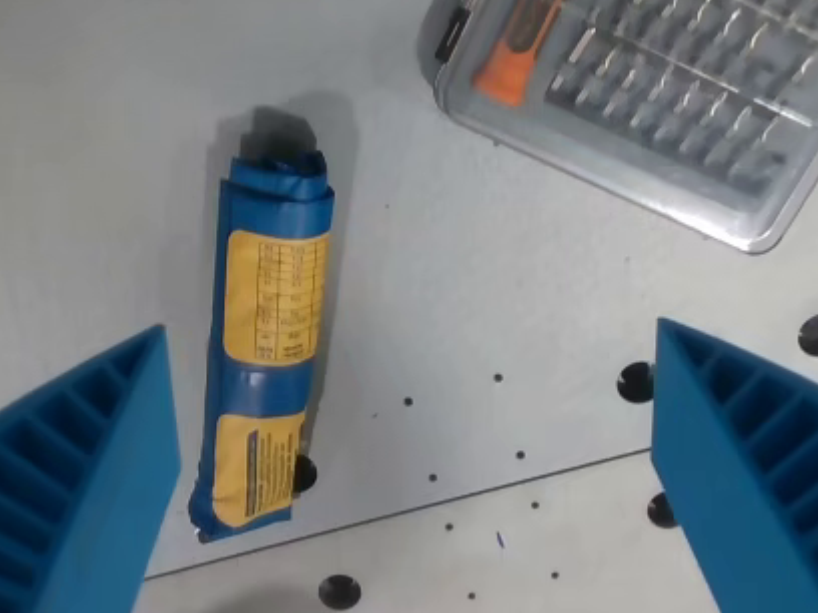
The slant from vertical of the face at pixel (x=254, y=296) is 70°.
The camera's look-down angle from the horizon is 66°.
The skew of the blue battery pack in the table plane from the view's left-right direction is 81°.
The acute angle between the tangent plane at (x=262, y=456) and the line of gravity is 82°.
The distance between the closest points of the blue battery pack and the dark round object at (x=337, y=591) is 48 mm.
